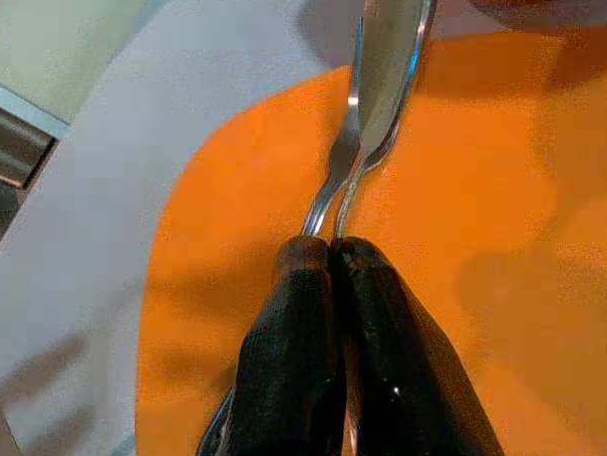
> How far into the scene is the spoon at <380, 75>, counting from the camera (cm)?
12.7
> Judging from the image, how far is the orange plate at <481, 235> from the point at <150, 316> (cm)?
14.1
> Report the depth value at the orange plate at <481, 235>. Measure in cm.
12.1
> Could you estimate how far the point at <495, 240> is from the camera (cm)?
11.9
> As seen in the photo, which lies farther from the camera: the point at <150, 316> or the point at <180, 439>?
point at <150, 316>
